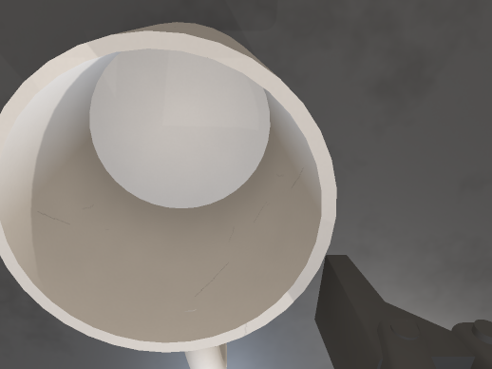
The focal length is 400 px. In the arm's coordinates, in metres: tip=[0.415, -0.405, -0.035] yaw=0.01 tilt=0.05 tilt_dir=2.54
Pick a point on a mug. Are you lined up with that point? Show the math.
Mug: at (160, 191)
Going straight down, the gripper lands at: (171, 186)
Error right in the image ≈ -0.004 m
Error up in the image ≈ -0.002 m
Image right, in the arm's axes = (cos(yaw), sin(yaw)) = (cos(0.01), sin(0.01)) = (1.000, 0.010)
Image up, in the arm's axes = (-sin(yaw), cos(yaw)) = (-0.010, 1.000)
Move = error right × image right + error up × image up = -0.004 × (1.000, 0.010) + (-0.002) × (-0.010, 1.000) = (-0.004, -0.002) m
Target = tip + move = (0.415, -0.405) + (-0.004, -0.002) = (0.411, -0.407) m
Distance to move = √((-0.004)² + (-0.002)²) = 0.004 m
Lined up (within 0.02 m)? 0.004 < 0.02, so yes
